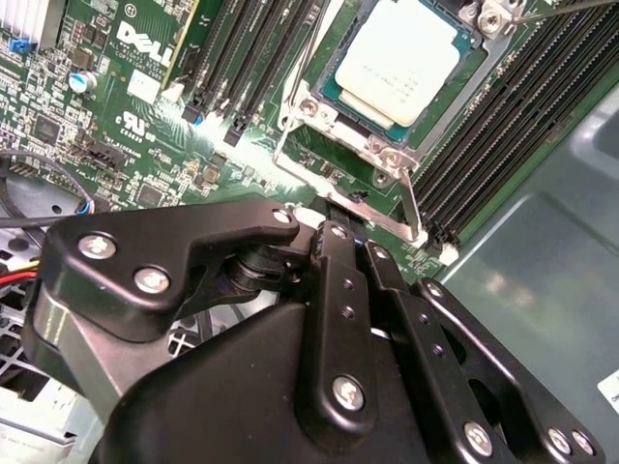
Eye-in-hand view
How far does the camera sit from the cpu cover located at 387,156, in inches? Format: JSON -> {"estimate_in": 7.3}
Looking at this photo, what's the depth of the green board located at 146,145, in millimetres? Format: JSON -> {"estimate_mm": 194}
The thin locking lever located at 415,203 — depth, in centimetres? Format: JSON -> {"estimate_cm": 19.1}
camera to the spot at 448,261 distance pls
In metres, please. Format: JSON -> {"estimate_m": 0.200}
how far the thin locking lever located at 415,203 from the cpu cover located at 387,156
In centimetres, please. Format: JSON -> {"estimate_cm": 2.8}
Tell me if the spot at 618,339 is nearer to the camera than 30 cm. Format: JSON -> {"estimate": true}
